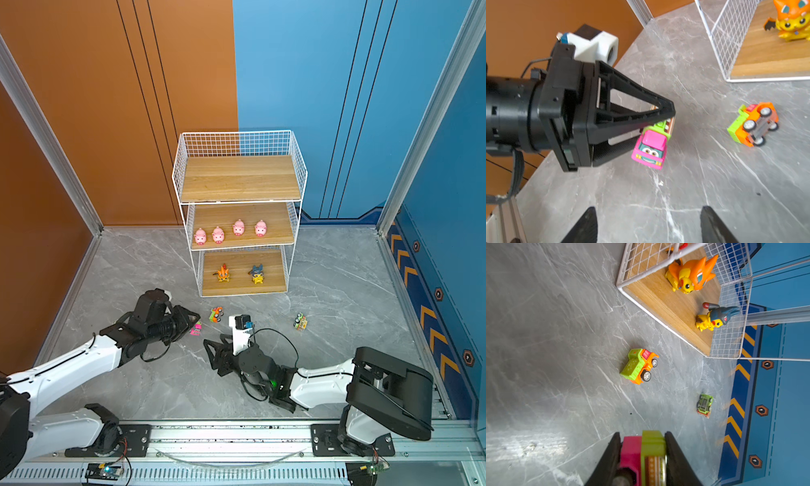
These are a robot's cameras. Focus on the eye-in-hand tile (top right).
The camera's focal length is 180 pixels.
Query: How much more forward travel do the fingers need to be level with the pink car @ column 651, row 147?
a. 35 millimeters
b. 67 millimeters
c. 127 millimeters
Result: b
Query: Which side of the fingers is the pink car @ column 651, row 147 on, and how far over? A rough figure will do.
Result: Right by 4 millimeters
